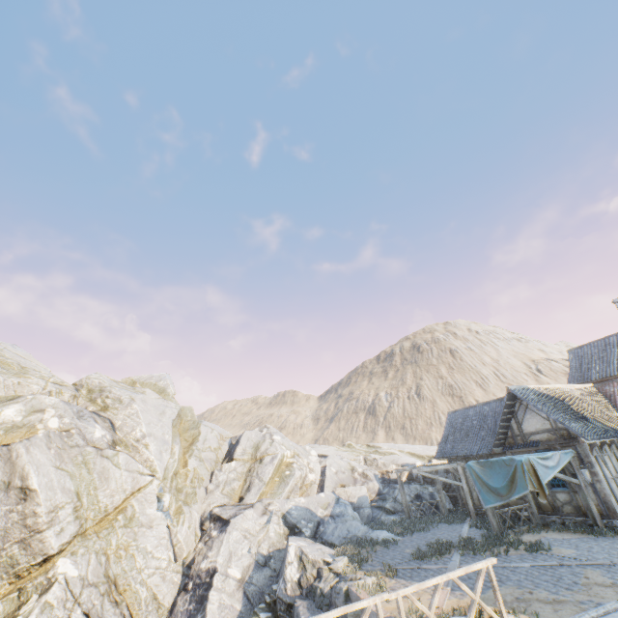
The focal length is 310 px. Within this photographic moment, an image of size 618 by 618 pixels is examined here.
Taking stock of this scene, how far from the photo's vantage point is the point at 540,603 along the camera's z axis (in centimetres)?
786

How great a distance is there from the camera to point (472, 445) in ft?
64.6

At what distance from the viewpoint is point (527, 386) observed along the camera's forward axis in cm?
1736

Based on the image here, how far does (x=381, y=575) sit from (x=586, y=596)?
6.00 metres

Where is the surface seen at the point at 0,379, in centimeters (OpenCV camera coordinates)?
(-1686, 388, 1689)

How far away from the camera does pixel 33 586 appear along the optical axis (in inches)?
476

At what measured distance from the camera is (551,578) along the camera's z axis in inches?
362

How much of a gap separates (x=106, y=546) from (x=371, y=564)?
1224cm

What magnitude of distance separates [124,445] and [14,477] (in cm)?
569

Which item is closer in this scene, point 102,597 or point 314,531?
point 102,597

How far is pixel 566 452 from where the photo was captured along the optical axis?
45.6 ft

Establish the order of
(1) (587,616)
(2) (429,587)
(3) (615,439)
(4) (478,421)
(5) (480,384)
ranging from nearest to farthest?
(1) (587,616)
(2) (429,587)
(3) (615,439)
(4) (478,421)
(5) (480,384)

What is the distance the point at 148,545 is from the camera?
15609mm

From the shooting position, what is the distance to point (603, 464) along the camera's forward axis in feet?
45.2

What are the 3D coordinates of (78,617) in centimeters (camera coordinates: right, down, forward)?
(-904, 1211, 1212)

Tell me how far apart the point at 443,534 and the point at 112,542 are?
16.3 meters

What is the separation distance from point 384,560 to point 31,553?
47.4ft

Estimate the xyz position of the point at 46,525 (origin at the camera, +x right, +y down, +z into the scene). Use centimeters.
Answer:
(-1123, 928, 1323)

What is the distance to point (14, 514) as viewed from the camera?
13.0 m

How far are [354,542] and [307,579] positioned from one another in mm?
4033

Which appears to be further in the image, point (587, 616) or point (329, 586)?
point (329, 586)

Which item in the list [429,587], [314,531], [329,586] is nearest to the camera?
[429,587]

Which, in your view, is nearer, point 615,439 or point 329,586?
point 329,586
